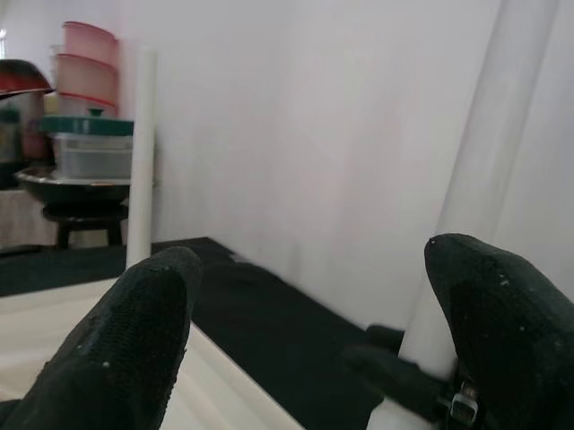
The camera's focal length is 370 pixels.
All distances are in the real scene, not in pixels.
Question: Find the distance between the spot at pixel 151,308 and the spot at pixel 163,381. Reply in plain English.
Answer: The distance from the spot at pixel 151,308 to the spot at pixel 163,381 is 1.4cm.

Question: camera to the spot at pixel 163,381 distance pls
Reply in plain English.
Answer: The camera's distance to the spot at pixel 163,381 comes out to 7.1cm.

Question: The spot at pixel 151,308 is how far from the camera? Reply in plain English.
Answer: The z-distance from the camera to the spot at pixel 151,308 is 7.1cm.

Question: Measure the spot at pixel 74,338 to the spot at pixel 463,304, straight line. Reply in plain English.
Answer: From the spot at pixel 74,338 to the spot at pixel 463,304 it is 7.9cm.

